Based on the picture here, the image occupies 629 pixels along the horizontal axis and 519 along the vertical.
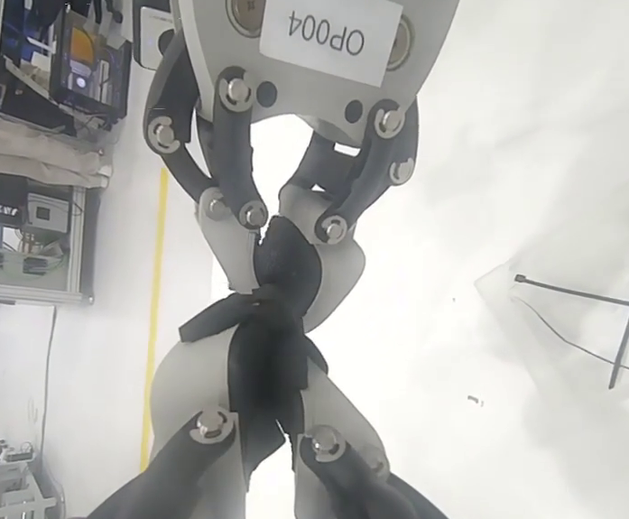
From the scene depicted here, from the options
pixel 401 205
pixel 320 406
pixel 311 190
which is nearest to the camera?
pixel 320 406

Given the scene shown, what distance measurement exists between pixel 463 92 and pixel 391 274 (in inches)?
5.85

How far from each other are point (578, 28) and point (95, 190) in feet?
10.926

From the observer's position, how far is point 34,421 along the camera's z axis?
365.7 centimetres

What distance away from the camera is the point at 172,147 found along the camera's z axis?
11.9 cm

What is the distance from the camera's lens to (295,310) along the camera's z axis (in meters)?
0.134

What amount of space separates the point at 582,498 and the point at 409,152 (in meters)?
0.247

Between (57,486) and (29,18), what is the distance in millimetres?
3707

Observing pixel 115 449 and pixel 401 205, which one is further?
pixel 115 449

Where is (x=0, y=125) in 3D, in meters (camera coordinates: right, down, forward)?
(-1.915, -0.785, 2.448)

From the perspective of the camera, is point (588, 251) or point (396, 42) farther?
point (588, 251)

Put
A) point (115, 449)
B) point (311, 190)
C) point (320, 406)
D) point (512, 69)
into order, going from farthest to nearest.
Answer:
point (115, 449) > point (512, 69) > point (311, 190) > point (320, 406)

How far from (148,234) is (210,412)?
2.506m

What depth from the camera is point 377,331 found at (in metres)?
0.369

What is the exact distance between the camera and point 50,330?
358.7cm

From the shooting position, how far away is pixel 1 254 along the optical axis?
268.8 centimetres

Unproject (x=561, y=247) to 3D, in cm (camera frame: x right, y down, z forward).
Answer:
(15.8, -0.2, 28.8)

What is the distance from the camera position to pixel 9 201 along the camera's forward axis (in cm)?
274.6

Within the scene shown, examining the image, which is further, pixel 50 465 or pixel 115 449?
pixel 50 465

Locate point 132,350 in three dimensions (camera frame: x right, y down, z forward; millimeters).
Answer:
(-1161, 587, 2367)

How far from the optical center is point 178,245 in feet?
6.924

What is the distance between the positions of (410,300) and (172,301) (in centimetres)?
195.6

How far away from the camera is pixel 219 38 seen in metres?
0.105
